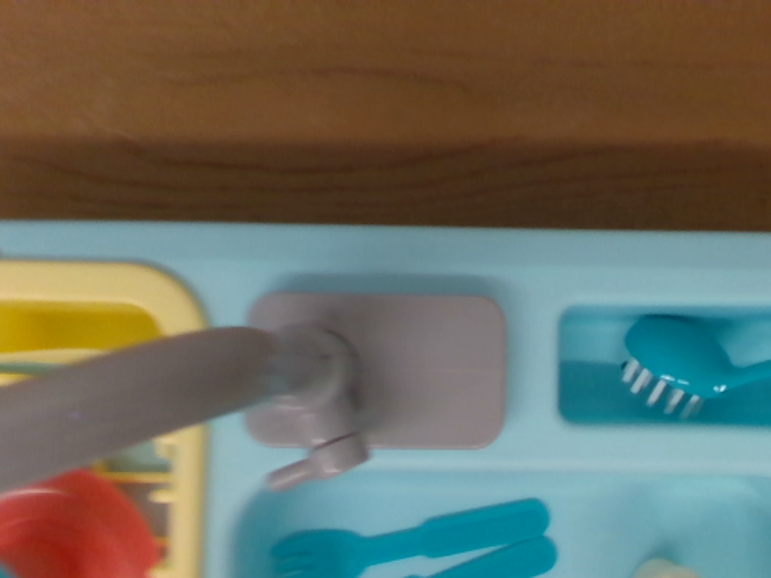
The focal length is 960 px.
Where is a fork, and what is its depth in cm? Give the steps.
Location: (316, 561)
Edges: (277, 570), (547, 510)
Span in the image = √((547 − 277)² + (570 − 510)²) = 277 px
True span ≈ 10.7 cm
Depth = focal length × true span / span in the image = 960 × 10.7 / 277 = 37.1 cm
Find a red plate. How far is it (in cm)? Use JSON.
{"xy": [75, 540], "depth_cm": 36.2}
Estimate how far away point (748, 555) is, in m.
0.381
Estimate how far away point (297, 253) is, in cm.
31.3
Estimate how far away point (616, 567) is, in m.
0.381
